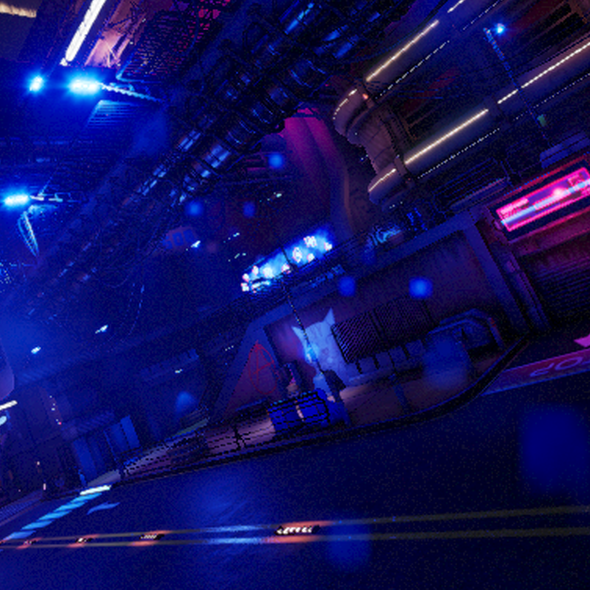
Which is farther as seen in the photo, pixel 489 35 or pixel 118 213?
pixel 118 213

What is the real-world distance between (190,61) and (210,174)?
17.4ft

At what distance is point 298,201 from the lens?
40.2 m

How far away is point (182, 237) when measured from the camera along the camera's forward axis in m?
46.7

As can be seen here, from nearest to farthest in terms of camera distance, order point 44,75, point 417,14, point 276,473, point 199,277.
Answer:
point 276,473
point 417,14
point 199,277
point 44,75

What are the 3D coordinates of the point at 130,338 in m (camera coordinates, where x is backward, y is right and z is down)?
(-39.20, -12.73, 3.15)

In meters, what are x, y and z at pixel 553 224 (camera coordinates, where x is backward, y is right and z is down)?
(-15.88, 8.23, -2.33)

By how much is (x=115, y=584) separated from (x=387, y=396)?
31.5 feet

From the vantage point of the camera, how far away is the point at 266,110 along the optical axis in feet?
55.3

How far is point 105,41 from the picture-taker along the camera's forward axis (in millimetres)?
50383

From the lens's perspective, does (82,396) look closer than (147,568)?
No

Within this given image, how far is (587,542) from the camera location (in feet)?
20.0

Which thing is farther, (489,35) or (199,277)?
(199,277)

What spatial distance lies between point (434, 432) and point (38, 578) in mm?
12658

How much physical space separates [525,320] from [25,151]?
80.2 ft

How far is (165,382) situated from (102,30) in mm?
36947

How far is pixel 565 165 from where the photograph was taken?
14960mm

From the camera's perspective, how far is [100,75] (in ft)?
80.1

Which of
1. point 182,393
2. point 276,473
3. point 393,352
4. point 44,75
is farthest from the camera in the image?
point 44,75

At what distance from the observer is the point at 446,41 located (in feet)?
71.7

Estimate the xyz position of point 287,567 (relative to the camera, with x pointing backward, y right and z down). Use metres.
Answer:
(-8.99, -0.14, 4.52)

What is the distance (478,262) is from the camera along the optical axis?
59.9 feet

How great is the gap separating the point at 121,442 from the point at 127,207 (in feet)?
64.1
